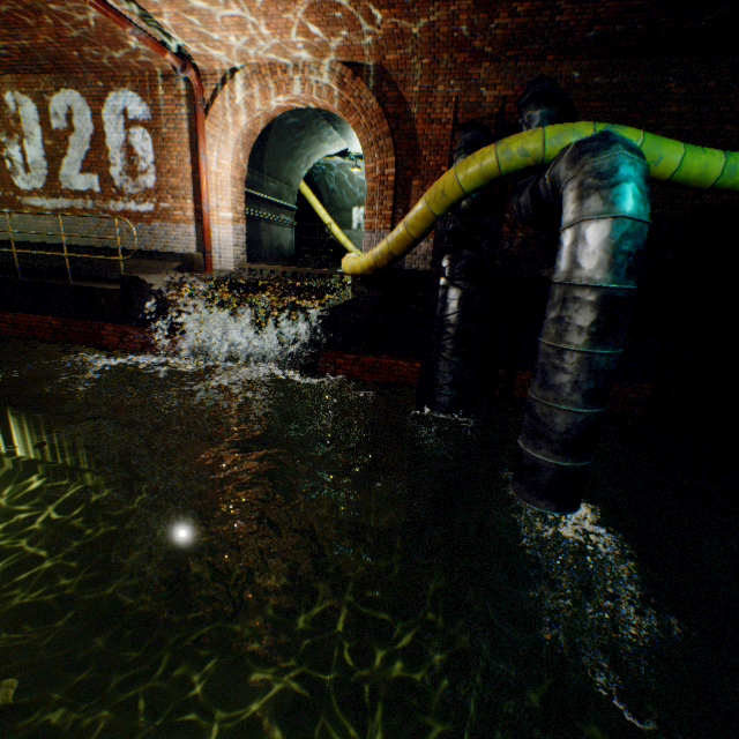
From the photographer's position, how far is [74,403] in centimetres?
817

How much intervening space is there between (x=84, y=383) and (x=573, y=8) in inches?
438

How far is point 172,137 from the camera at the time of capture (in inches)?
330

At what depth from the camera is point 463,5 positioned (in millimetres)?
5715

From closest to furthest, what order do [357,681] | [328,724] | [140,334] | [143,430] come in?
[328,724] < [357,681] < [140,334] < [143,430]

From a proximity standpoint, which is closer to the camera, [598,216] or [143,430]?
[598,216]

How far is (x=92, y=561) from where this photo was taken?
7059 millimetres

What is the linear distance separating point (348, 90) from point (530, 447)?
761 centimetres

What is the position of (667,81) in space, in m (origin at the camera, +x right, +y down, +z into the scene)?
(5.16, -4.98, 6.38)

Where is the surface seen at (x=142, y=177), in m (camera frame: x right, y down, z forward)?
(-5.39, -4.56, 8.77)

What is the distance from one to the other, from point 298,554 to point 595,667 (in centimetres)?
517

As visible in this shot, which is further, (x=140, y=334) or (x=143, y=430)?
(x=143, y=430)

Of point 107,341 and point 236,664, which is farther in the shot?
point 107,341

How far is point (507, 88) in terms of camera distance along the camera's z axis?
6.87 meters

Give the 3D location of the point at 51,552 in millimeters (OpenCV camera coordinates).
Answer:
(-6205, 3570, 7207)

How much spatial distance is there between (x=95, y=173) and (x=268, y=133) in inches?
173

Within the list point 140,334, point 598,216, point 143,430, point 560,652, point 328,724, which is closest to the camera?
point 598,216

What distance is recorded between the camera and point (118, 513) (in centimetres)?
790

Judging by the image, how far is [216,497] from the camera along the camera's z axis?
26.1 feet

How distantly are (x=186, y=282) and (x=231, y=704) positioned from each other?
7.26 meters

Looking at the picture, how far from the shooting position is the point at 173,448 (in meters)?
7.95

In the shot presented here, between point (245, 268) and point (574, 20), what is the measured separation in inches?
313

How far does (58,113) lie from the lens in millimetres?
8773
